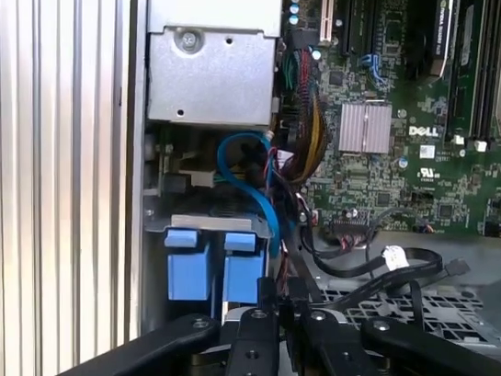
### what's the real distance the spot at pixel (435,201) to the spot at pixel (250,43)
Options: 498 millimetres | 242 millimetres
242 millimetres

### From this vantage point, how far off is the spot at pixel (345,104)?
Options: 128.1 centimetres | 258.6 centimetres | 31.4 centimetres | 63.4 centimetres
31.4 centimetres

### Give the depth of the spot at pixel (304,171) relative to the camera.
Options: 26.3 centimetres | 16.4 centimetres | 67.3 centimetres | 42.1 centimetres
26.3 centimetres

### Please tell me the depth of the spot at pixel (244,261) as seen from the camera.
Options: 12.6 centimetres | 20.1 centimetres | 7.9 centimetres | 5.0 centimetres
20.1 centimetres

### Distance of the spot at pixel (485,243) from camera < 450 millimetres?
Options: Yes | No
Yes

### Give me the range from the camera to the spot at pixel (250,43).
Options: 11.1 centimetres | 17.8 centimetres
17.8 centimetres

